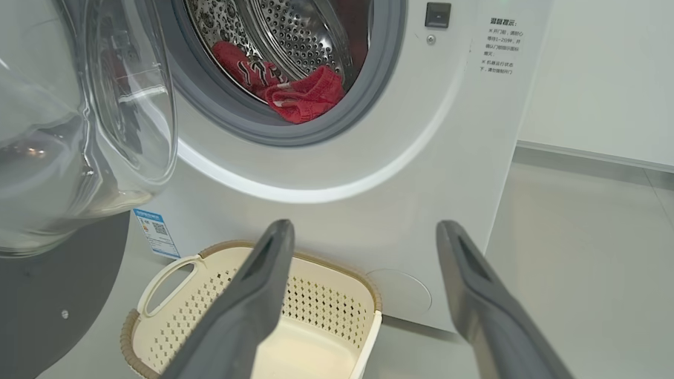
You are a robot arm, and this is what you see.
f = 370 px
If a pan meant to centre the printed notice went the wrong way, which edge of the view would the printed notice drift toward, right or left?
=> Right.
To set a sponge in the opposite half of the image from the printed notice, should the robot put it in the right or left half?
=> Left.
